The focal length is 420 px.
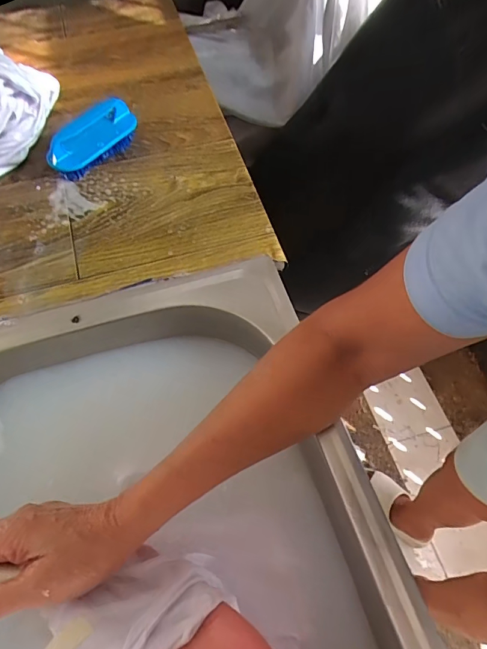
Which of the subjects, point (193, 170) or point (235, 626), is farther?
point (193, 170)

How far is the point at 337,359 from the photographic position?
32.0 cm

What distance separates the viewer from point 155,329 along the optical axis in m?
0.442

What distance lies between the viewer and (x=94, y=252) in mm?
460

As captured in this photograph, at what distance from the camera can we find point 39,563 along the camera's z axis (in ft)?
0.885

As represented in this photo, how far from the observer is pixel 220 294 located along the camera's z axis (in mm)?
431

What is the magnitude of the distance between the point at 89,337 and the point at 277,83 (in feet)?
2.974

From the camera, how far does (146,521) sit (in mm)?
294

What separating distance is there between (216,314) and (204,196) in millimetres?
160

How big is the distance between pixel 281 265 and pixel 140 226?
16.6 cm

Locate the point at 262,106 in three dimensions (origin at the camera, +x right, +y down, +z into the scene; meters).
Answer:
(0.048, -0.558, 1.077)

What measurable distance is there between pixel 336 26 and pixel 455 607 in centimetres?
122.1

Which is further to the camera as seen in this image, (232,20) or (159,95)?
(232,20)

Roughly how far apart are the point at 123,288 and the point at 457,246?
0.318 m

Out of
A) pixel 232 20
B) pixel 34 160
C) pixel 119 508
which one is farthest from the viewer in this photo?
pixel 232 20

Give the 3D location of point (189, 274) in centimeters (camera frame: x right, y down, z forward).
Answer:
(-5.7, -5.2, 44.2)

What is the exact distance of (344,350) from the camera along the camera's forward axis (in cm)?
31.6

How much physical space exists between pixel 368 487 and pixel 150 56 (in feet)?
2.202

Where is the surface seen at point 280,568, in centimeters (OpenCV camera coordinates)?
(3.1, 20.6, 35.5)

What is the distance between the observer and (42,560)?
0.271 meters

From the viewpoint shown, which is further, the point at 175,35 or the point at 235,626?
the point at 175,35

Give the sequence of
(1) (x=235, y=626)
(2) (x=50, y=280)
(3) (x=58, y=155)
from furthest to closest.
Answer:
(3) (x=58, y=155) → (2) (x=50, y=280) → (1) (x=235, y=626)

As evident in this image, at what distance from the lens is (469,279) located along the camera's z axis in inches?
8.59
